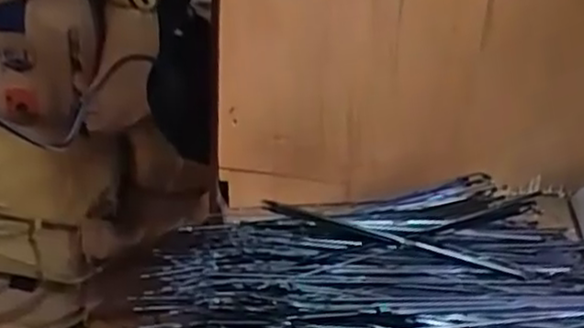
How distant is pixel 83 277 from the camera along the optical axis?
1270 millimetres

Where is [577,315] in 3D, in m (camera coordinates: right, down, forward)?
(0.226, 0.119, 0.543)

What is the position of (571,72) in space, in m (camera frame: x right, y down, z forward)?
(0.302, -0.099, 0.766)

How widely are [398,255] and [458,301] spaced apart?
0.068m

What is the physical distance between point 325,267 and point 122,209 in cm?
80.9

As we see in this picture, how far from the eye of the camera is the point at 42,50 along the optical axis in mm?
1070

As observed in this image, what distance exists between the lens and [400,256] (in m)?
0.584

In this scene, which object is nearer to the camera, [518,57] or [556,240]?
[556,240]

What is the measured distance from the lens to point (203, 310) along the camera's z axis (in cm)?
54.1

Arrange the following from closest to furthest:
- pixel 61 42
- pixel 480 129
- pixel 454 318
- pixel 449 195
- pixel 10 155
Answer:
pixel 454 318 < pixel 449 195 < pixel 480 129 < pixel 61 42 < pixel 10 155

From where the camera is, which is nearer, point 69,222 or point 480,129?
point 480,129

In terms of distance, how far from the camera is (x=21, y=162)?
118.1 cm

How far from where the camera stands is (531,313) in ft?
1.783

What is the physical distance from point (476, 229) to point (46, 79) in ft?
2.363

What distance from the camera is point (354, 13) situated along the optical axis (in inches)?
26.42

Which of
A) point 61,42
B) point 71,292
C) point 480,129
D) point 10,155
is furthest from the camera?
point 71,292

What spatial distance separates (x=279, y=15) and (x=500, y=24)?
21.8cm

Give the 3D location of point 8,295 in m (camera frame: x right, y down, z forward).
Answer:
(-0.520, 0.245, 1.358)

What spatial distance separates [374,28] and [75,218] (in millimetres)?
717

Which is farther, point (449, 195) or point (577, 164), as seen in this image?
point (577, 164)

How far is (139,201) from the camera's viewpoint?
1.288 meters

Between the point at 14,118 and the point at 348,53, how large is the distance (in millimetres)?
645

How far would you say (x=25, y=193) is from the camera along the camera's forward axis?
1201mm
